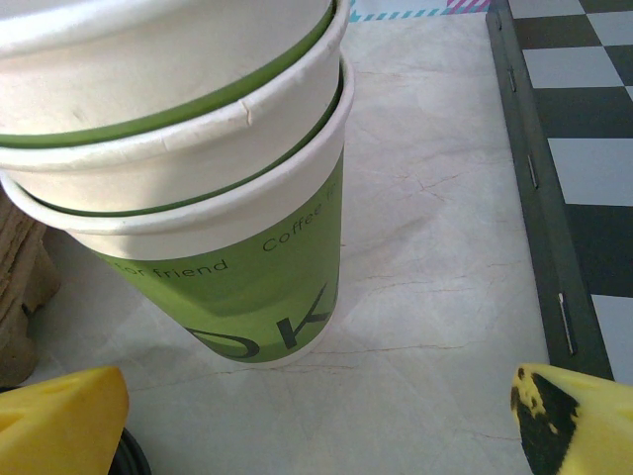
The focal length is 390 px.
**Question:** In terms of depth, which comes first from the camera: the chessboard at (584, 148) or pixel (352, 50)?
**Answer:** It's the chessboard at (584, 148).

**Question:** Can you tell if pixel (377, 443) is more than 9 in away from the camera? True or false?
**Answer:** False

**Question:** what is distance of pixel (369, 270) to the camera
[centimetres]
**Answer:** Depth: 18.9 cm.

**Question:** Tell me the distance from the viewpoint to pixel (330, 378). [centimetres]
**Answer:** I'd say 15.9 cm.

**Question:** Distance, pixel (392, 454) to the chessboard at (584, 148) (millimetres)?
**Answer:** They're about 147 mm apart.

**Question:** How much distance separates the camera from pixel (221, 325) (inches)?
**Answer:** That's 4.7 in.

